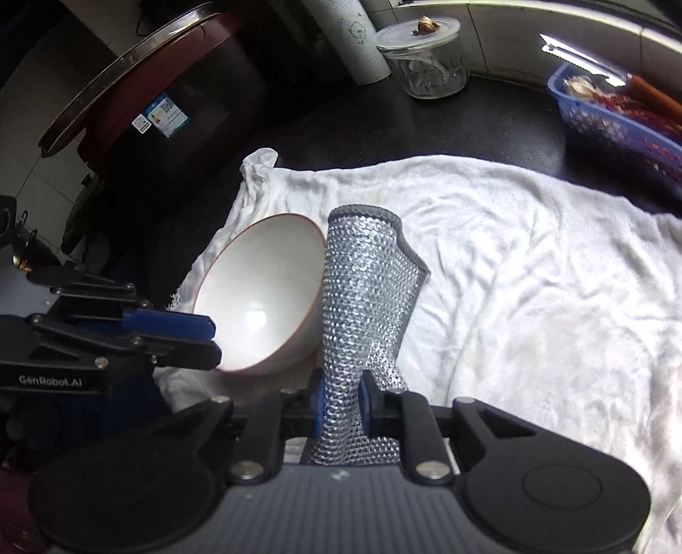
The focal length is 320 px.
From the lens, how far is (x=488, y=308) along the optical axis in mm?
176

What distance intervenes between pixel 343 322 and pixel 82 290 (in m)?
0.163

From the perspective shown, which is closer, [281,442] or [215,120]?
[281,442]

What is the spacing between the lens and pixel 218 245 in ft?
1.095

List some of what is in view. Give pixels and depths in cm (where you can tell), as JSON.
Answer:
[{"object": "mesh cloth", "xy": [362, 290]}, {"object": "bowl", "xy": [260, 298], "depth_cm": 24.2}]

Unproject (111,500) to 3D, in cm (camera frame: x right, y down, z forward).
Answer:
(-4.0, 3.5, 3.6)

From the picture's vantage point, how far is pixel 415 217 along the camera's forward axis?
0.235 metres

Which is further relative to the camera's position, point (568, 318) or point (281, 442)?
point (568, 318)

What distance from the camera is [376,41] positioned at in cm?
26.6

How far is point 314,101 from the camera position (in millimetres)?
437

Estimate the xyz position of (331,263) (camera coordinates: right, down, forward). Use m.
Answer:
(-0.004, -0.016, 0.134)

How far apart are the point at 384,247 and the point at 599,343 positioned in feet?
0.440

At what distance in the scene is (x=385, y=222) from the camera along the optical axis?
0.437 feet

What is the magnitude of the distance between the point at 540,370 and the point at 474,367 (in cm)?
3.9

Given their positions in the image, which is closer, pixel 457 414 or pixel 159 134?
pixel 457 414

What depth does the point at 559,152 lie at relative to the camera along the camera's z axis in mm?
199

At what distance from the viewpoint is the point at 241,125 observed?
450mm

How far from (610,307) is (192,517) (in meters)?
0.209
